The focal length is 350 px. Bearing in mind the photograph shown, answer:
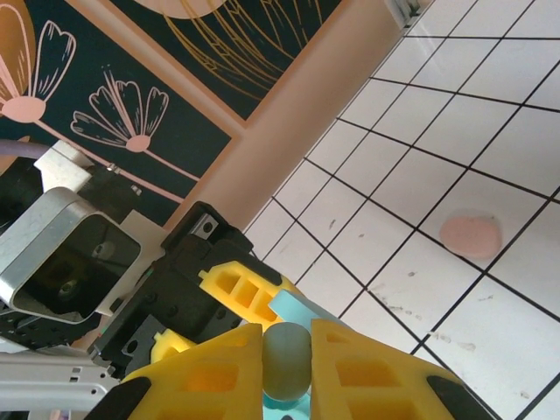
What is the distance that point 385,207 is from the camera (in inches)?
19.38

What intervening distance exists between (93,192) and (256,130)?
0.57 metres

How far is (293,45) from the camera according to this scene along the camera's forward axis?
668 mm

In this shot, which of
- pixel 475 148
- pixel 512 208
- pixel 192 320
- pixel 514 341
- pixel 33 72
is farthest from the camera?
pixel 33 72

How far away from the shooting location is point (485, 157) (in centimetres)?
42.3

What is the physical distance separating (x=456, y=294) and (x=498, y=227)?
87 millimetres

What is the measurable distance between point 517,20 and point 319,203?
1.288ft

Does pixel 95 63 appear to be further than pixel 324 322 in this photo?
Yes

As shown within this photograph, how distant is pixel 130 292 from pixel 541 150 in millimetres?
437

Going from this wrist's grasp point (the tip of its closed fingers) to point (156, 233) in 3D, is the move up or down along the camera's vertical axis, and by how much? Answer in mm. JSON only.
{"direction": "up", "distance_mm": 24}

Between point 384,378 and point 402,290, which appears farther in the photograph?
point 402,290

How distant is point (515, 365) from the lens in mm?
306

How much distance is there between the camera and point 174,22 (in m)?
0.57

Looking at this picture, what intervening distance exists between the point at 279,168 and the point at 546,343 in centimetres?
53.3

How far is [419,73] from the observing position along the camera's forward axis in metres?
0.58

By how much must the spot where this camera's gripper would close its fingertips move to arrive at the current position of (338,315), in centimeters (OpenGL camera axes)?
(7.5, -10.0, -36.4)

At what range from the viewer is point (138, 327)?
16.2cm

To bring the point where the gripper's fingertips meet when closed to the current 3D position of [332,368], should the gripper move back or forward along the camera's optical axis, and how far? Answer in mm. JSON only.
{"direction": "back", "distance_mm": 27}

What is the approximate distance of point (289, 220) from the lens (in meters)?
0.62

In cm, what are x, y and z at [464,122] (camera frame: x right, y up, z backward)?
(25.3, 12.6, -47.0)

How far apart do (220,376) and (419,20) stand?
2.496ft

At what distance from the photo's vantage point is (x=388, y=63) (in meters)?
0.65

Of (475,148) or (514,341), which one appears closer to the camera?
(514,341)

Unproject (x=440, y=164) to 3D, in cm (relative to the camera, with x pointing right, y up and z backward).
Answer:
(21.7, 6.7, -46.4)

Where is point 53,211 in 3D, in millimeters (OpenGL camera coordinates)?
(-86, 1, -131)

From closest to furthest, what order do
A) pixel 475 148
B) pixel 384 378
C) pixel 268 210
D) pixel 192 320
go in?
1. pixel 384 378
2. pixel 192 320
3. pixel 475 148
4. pixel 268 210

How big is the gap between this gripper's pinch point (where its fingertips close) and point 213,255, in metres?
0.08
